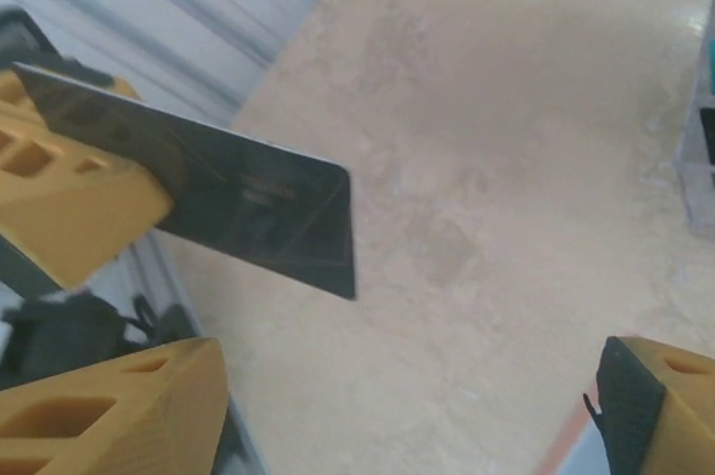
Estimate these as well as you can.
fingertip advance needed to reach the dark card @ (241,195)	0.05 meters.
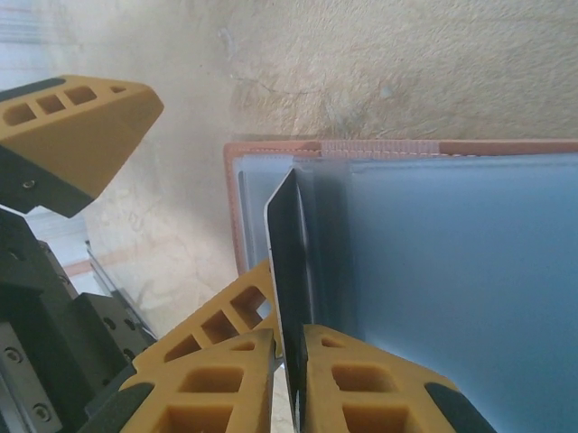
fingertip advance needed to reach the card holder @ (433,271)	0.01 meters.
